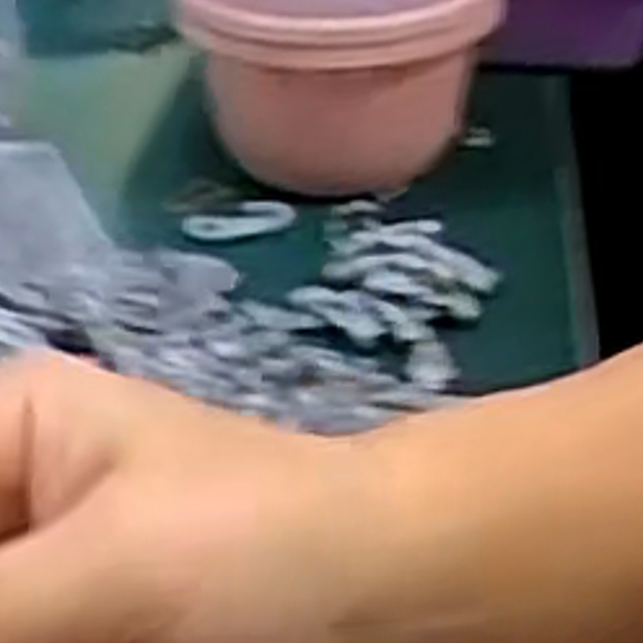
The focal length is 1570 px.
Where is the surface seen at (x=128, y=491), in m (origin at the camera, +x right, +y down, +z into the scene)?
(-0.035, 0.031, 0.281)

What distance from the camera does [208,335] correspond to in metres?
0.61

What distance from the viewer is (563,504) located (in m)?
0.33

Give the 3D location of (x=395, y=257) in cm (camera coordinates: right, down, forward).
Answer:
(3.0, -2.5, 63.8)

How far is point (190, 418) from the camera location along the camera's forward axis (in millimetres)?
297

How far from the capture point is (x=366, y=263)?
64.2cm

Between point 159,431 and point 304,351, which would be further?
point 304,351

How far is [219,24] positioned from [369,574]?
41.5cm

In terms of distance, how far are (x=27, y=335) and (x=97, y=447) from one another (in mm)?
256

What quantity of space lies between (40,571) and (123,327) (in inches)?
12.16

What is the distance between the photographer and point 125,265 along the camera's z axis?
2.035 feet

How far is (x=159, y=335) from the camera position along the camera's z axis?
0.59 metres

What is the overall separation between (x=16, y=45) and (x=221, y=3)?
161mm

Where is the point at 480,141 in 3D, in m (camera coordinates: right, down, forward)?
(0.076, -0.086, 0.761)

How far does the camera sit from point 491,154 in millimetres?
751

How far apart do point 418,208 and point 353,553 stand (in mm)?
386

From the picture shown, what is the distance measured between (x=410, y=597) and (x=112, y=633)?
0.07m

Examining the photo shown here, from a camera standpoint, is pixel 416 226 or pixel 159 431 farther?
pixel 416 226

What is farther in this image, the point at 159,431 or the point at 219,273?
the point at 219,273

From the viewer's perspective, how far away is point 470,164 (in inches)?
28.90

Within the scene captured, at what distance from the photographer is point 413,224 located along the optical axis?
0.66 metres
